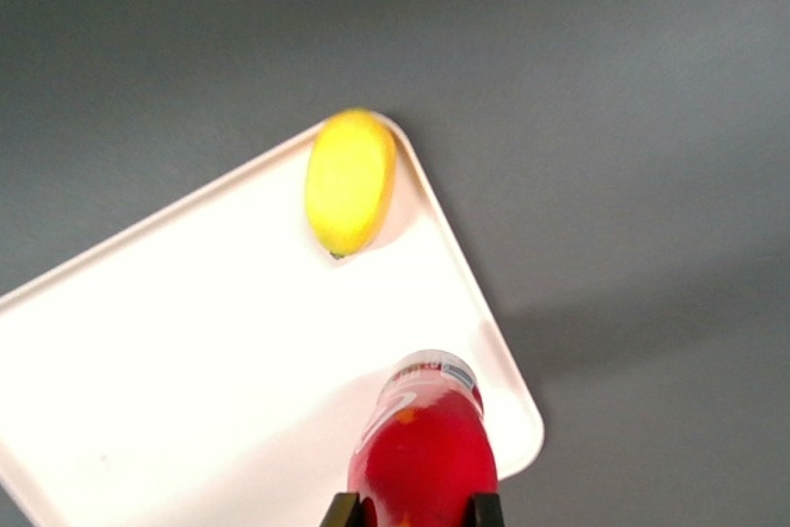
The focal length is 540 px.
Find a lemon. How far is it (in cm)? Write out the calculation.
Pixel: (349, 182)
Opposite edges: (336, 256), (362, 110)
Apparent size = sqrt((362 - 336)^2 + (256 - 110)^2) = 148 px
Actual size ≈ 8.2 cm
Distance from the camera = focal length * actual size / apparent size = 540 * 8.2 / 148 = 29.9 cm
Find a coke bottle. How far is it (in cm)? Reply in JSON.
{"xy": [419, 484], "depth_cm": 14.4}
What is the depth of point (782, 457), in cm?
38.4
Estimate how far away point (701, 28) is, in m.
0.31
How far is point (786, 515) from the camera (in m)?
0.40
